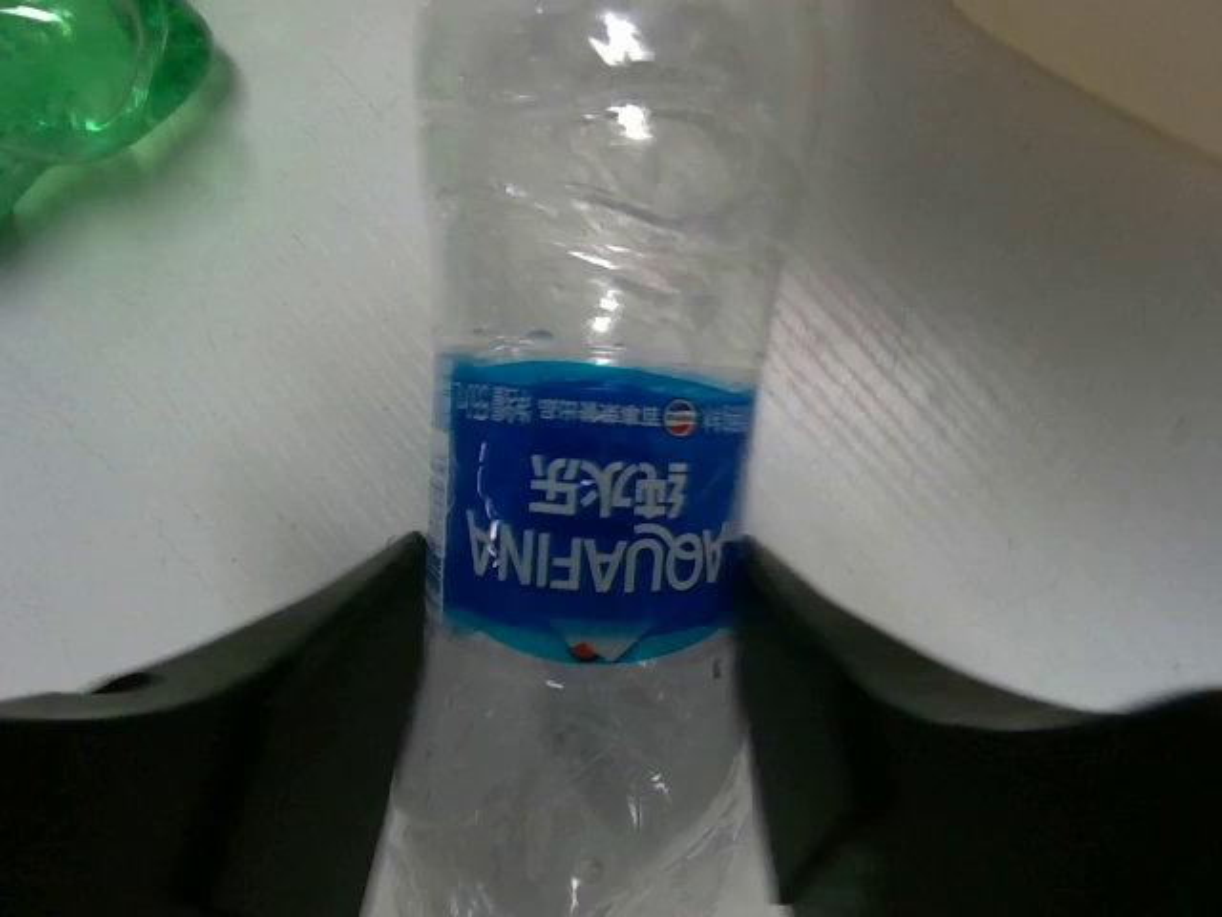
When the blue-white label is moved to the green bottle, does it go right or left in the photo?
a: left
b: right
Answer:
a
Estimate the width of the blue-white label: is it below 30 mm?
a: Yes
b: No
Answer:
b
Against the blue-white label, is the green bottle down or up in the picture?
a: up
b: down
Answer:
a
